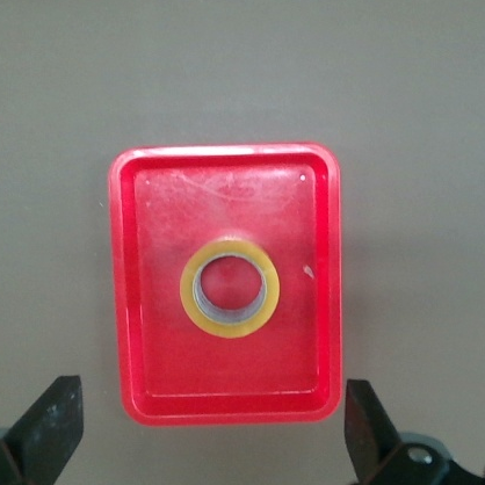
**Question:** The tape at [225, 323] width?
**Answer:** 110 mm

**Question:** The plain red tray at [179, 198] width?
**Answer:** 263 mm

